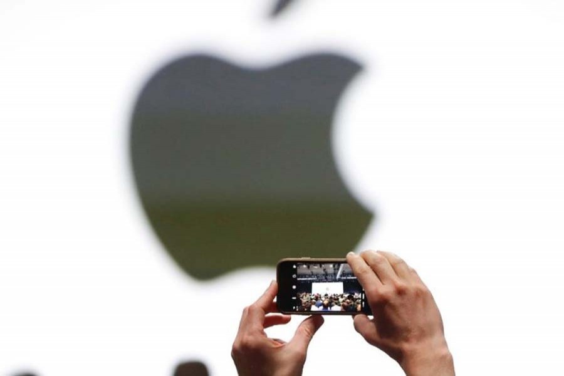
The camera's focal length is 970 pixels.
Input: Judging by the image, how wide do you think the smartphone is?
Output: About 0.08 m.
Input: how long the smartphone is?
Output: About 0.13 m.
